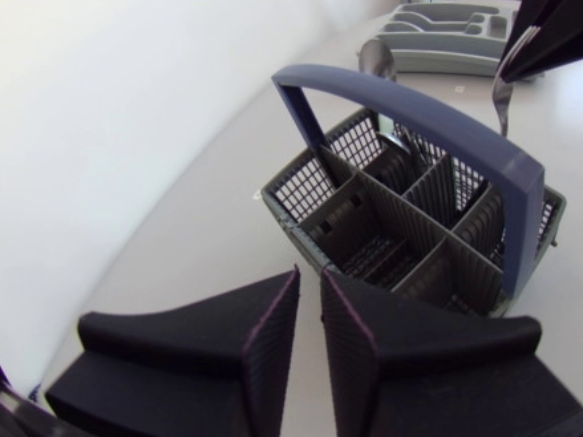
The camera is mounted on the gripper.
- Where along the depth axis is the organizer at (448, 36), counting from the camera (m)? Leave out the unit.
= 0.427
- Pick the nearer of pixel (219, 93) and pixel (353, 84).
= pixel (353, 84)
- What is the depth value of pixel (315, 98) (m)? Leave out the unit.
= 0.581
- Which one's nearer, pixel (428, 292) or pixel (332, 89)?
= pixel (332, 89)
